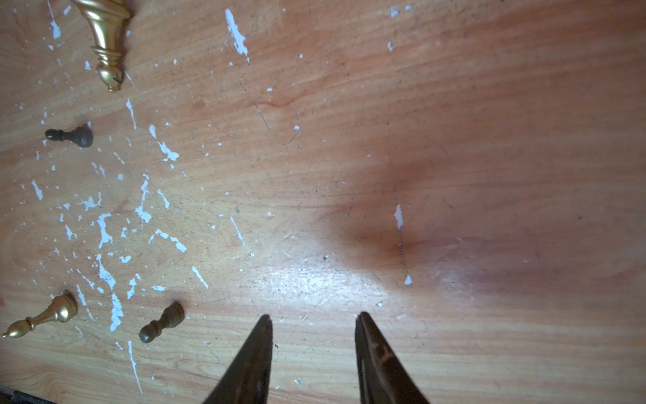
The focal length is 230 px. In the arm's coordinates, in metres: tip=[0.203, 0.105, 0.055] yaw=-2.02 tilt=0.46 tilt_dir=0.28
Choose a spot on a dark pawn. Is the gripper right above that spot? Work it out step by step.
Dark pawn: at (171, 318)
Spot straight below the gripper: (340, 277)
Error right in the picture ≈ -0.129 m
Error up in the picture ≈ -0.047 m
Picture right, in the arm's axes = (cos(yaw), sin(yaw)) = (cos(-2.02), sin(-2.02)) = (-0.434, -0.901)
Picture up, in the arm's axes = (-sin(yaw), cos(yaw)) = (0.901, -0.434)
Move = error right * picture right + error up * picture up = -0.129 * (-0.434, -0.901) + (-0.047) * (0.901, -0.434) = (0.014, 0.137) m
Target = tip + move = (0.203, 0.105) + (0.014, 0.137) = (0.217, 0.242) m
Distance to move = sqrt(0.014^2 + 0.137^2) = 0.138 m
Lined up (within 0.02 m)? 0.138 >= 0.02, so no
